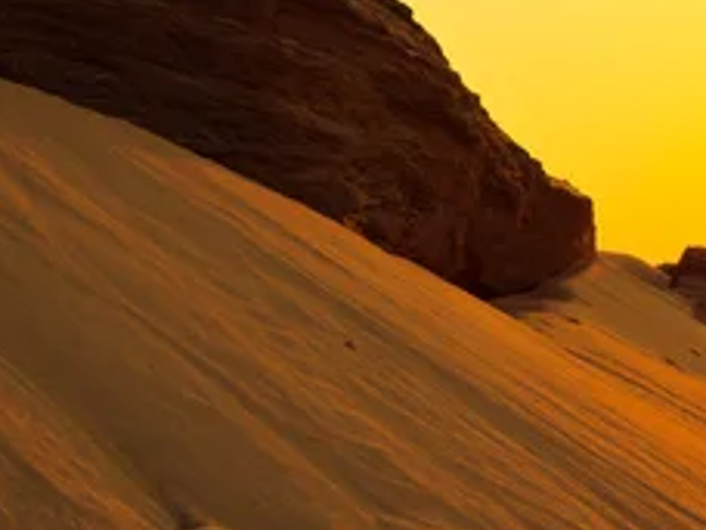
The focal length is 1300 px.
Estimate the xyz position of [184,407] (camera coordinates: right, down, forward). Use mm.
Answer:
(-477, 402, 3650)

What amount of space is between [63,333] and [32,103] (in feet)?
8.86

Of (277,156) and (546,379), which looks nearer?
(546,379)

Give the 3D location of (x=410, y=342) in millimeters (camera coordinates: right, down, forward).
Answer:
(232, 318, 5375)

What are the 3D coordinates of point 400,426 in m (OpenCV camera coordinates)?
(0.15, 0.52, 4.22)

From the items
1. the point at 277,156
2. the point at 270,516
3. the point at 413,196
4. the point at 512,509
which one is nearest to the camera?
the point at 270,516

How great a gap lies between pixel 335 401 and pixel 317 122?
456cm

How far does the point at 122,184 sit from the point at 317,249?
112 cm

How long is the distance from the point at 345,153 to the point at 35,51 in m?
2.55

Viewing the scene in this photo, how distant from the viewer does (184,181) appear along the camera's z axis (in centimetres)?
623

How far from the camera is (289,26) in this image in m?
8.56

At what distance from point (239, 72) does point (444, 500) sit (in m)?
4.81

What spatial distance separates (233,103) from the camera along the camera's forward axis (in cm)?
789

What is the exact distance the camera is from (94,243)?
15.3ft

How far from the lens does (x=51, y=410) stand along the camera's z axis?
3.30 m

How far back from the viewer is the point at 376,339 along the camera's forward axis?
5.17 metres

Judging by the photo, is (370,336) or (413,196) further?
(413,196)

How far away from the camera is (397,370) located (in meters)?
4.86

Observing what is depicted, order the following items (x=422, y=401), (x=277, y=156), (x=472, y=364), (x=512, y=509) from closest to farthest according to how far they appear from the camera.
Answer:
(x=512, y=509) → (x=422, y=401) → (x=472, y=364) → (x=277, y=156)

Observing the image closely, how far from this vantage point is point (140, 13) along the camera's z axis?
24.6ft

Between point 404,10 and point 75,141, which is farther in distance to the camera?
point 404,10

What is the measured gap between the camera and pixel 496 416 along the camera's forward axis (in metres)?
4.90

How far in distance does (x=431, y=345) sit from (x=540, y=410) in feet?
1.70
